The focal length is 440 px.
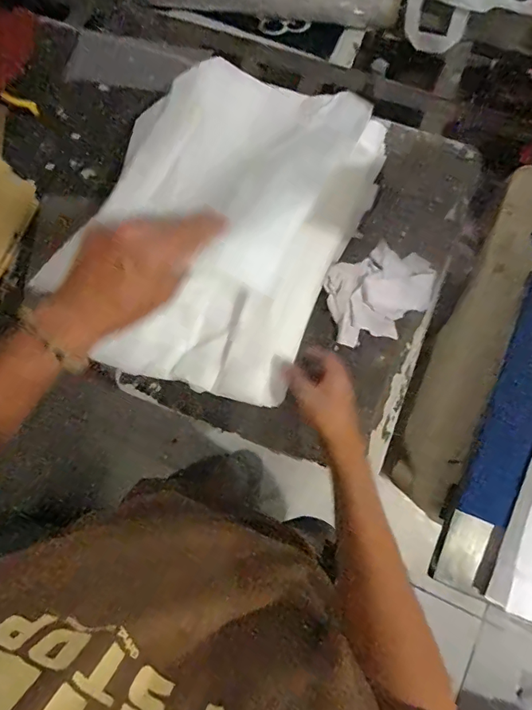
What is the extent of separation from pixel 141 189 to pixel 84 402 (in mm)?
300

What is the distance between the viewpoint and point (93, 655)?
0.238 meters

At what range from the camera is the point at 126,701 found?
0.227 metres

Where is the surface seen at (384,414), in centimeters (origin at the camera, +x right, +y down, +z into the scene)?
(16.6, 8.3, 61.6)

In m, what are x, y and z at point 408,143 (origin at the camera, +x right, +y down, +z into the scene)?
(0.223, -0.332, 0.688)

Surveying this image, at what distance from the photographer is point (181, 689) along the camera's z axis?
0.828 feet

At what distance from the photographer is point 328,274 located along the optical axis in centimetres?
60.2

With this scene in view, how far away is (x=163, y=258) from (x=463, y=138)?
24.48 inches

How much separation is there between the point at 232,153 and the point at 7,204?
34.5cm

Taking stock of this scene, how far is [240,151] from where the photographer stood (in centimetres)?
59.1

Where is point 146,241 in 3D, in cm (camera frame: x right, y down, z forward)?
(-9.7, -9.3, 35.8)

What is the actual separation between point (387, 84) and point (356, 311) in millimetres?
394

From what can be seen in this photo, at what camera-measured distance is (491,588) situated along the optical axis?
0.457 m

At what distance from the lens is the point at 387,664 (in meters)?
0.355

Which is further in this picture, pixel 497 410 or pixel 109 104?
pixel 109 104

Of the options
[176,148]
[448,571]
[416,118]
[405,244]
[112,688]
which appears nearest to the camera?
[112,688]

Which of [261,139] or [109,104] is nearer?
[261,139]

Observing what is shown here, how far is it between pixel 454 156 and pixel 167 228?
0.532 metres

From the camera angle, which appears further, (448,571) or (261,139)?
(261,139)

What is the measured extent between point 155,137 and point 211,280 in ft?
0.697

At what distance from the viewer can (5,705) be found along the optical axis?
20.1 cm

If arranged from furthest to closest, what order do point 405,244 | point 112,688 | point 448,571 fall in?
point 405,244 > point 448,571 > point 112,688

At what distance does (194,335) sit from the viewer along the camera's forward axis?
596mm
